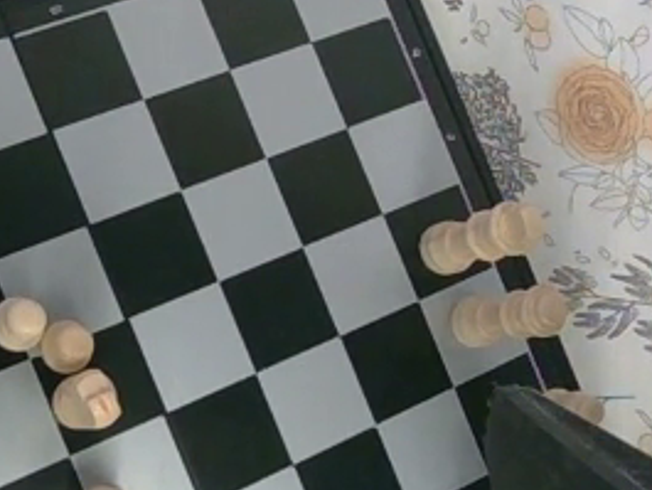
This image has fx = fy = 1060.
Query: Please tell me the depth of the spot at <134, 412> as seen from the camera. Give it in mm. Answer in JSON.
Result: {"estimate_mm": 320}
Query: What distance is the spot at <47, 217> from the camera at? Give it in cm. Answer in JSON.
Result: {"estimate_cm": 31.9}
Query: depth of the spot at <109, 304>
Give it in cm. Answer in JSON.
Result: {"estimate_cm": 32.3}
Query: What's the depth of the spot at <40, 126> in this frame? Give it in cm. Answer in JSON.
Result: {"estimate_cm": 32.3}
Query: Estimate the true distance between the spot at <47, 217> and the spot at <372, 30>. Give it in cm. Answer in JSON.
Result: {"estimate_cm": 13.2}
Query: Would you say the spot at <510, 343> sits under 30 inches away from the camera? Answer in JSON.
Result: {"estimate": true}
